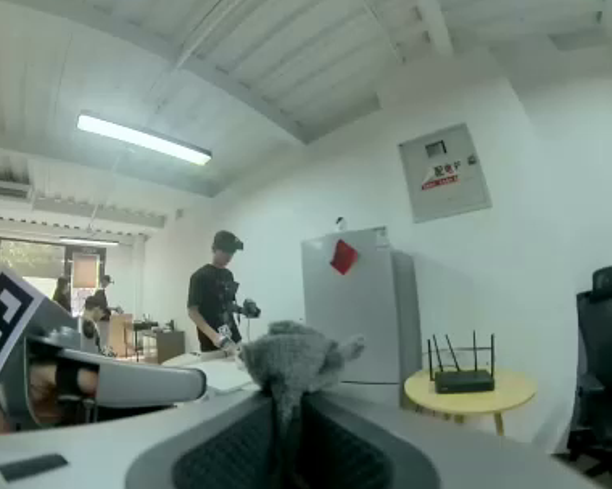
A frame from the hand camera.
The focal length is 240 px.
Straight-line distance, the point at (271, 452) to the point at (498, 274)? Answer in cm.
157.7cm.

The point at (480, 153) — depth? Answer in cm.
134.3cm.

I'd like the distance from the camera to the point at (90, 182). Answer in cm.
291.6cm.

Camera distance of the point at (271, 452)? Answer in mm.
82mm.

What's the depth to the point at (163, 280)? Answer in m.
4.215m.

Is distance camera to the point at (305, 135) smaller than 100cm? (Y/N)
N.

